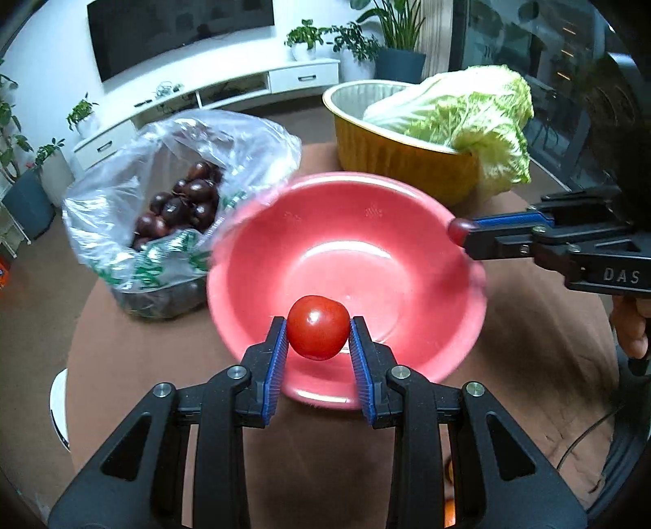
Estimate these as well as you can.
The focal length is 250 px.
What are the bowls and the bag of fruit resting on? A round brown table
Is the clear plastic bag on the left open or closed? The plastic bag is open, with dark round fruit visible inside.
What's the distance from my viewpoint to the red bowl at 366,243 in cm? approximately 24.0 cm
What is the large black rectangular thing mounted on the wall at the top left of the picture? It looks like a flat-screen television.
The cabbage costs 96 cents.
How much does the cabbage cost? 96 cents
